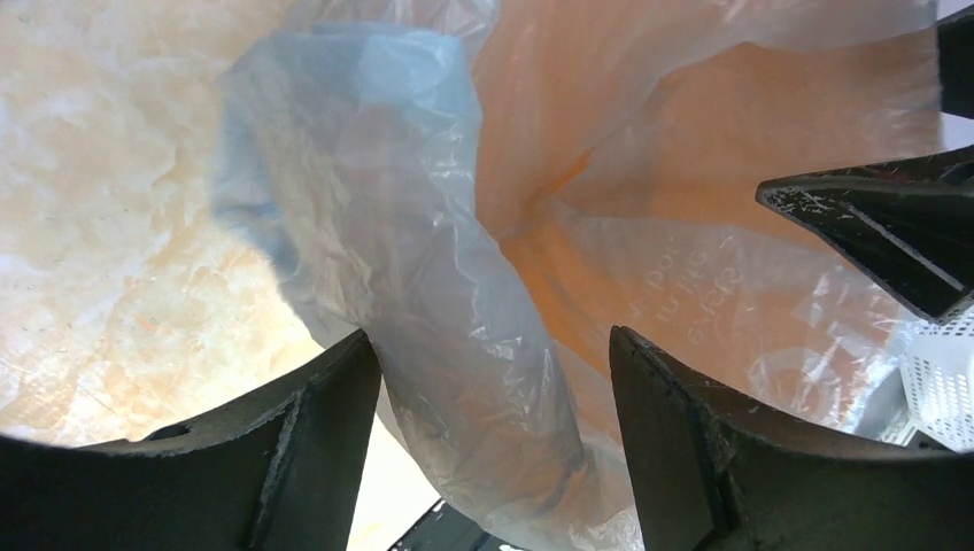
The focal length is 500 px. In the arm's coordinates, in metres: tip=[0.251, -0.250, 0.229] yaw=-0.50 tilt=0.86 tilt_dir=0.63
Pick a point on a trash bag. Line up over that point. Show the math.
Trash bag: at (499, 157)
Where the gripper would land: (495, 339)
Error right in the picture ≈ 0.079 m
Error up in the picture ≈ 0.075 m
Picture right, in the arm's axes = (cos(yaw), sin(yaw)) = (cos(-0.50), sin(-0.50)) = (0.878, -0.479)
Picture up, in the arm's axes = (-sin(yaw), cos(yaw)) = (0.479, 0.878)
Move = error right × picture right + error up × picture up = 0.079 × (0.878, -0.479) + 0.075 × (0.479, 0.878) = (0.105, 0.028) m
Target = tip + move = (0.251, -0.250) + (0.105, 0.028) = (0.356, -0.222) m
Distance to move = √(0.105² + 0.028²) = 0.109 m
Already lined up (within 0.02 m)? 0.109 ≥ 0.02, so no
